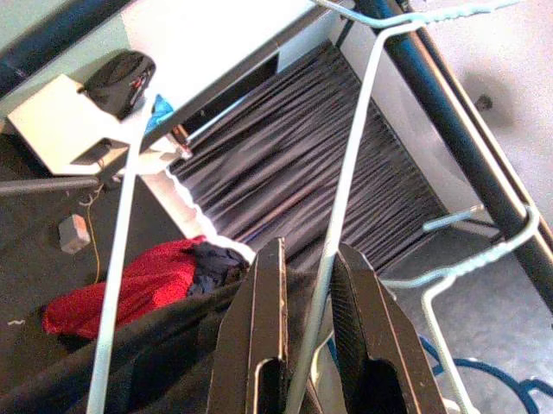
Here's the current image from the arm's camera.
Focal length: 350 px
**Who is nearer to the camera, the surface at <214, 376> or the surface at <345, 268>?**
surface at <214, 376>

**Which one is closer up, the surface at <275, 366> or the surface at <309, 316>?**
surface at <275, 366>

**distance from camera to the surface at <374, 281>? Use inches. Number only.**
3.2

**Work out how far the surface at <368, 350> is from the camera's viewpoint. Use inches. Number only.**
2.6

